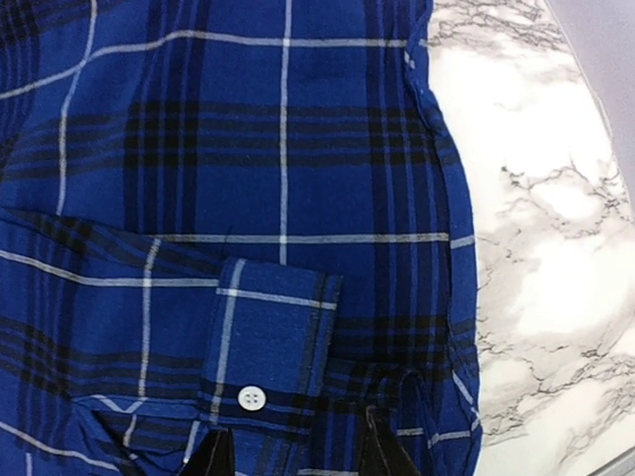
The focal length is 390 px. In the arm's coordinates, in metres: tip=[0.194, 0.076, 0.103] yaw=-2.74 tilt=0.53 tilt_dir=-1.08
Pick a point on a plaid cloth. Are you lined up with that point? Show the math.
Plaid cloth: at (168, 160)
Going straight down, the gripper lands at: (293, 374)
Offset right in the picture ≈ -0.061 m
Offset up in the picture ≈ 0.104 m
Picture right, in the arm's axes = (cos(yaw), sin(yaw)) = (cos(-2.74), sin(-2.74)) = (-0.920, -0.391)
Picture up, in the arm's axes = (-sin(yaw), cos(yaw)) = (0.391, -0.920)
Move = offset right × picture right + offset up × picture up = -0.061 × (-0.920, -0.391) + 0.104 × (0.391, -0.920) = (0.097, -0.072) m
Goal = tip + move = (0.194, 0.076) + (0.097, -0.072) = (0.291, 0.004) m
Distance to move = √(0.097² + (-0.072)²) = 0.121 m
Lined up (within 0.02 m)? 0.121 ≥ 0.02, so no
